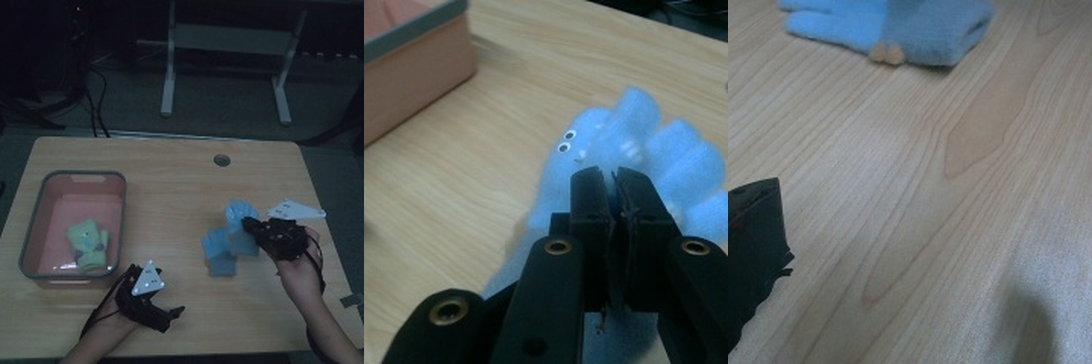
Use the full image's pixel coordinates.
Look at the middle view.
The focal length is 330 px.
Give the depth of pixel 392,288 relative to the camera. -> around 23.7 centimeters
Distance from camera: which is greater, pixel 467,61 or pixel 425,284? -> pixel 467,61
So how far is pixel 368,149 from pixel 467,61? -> around 13.8 centimeters
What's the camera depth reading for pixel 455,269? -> around 24.2 centimeters
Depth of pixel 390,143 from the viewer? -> around 32.9 centimeters
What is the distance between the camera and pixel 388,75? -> around 30.4 centimeters
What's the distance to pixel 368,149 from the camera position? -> around 32.6 centimeters
